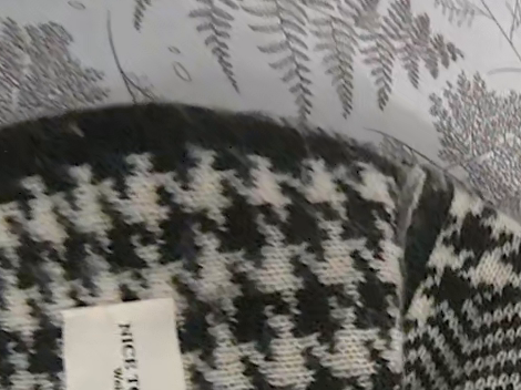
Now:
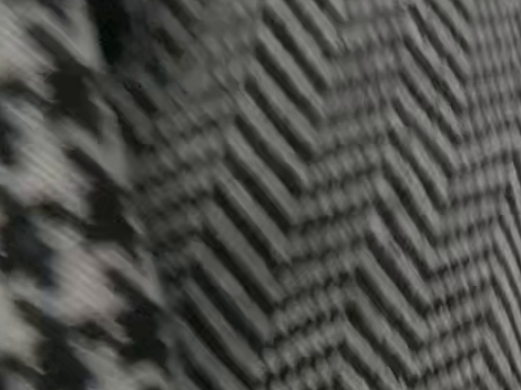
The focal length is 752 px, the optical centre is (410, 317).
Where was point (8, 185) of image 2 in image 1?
out of view
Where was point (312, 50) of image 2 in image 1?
out of view
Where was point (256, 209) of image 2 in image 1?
out of view
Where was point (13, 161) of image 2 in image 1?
out of view
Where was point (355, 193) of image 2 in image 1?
out of view
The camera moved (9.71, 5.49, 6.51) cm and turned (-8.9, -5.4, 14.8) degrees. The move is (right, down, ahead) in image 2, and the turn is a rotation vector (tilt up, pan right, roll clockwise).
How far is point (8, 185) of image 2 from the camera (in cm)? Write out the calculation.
Match in image 1: out of view, so can't triangulate
Estimated depth ≈ 15.8 cm
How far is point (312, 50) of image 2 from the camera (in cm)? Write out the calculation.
Match in image 1: out of view, so can't triangulate
Estimated depth ≈ 20.2 cm
